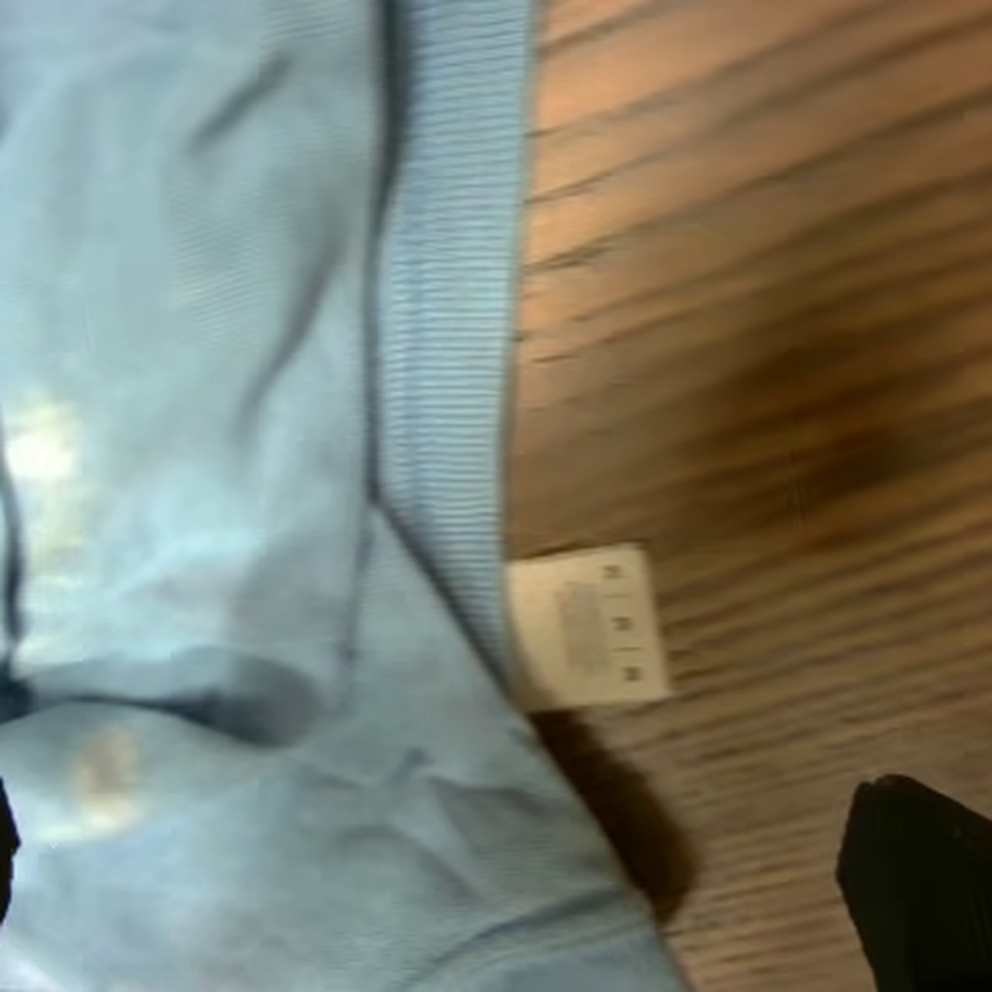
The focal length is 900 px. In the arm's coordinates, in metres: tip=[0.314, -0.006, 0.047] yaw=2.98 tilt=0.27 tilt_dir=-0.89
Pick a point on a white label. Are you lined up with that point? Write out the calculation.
White label: at (580, 593)
Going straight down, the gripper lands at: (495, 629)
Error right in the image ≈ 0.013 m
Error up in the image ≈ 0.006 m
Image right, in the arm's axes = (cos(yaw), sin(yaw)) = (cos(2.98), sin(2.98)) = (-0.987, 0.161)
Image up, in the arm's axes = (-sin(yaw), cos(yaw)) = (-0.161, -0.987)
Move = error right · image right + error up · image up = 0.013 · (-0.987, 0.161) + 0.006 · (-0.161, -0.987) = (-0.014, -0.004) m
New position = tip + move = (0.314, -0.006) + (-0.014, -0.004) = (0.300, -0.010) m
Length of the move = √((-0.014)² + (-0.004)²) = 0.015 m
Lined up (within 0.02 m)? 0.015 < 0.02, so yes
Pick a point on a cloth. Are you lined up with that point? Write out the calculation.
Cloth: at (34, 315)
Going straight down, the gripper lands at: (495, 629)
Error right in the image ≈ -0.069 m
Error up in the image ≈ 0.050 m
Image right, in the arm's axes = (cos(yaw), sin(yaw)) = (cos(2.98), sin(2.98)) = (-0.987, 0.161)
Image up, in the arm's axes = (-sin(yaw), cos(yaw)) = (-0.161, -0.987)
Move = error right · image right + error up · image up = -0.069 · (-0.987, 0.161) + 0.050 · (-0.161, -0.987) = (0.060, -0.060) m
New position = tip + move = (0.314, -0.006) + (0.060, -0.060) = (0.374, -0.066) m
Length of the move = √(0.060² + (-0.060)²) = 0.085 m
Lined up (within 0.02 m)? 0.085 ≥ 0.02, so no
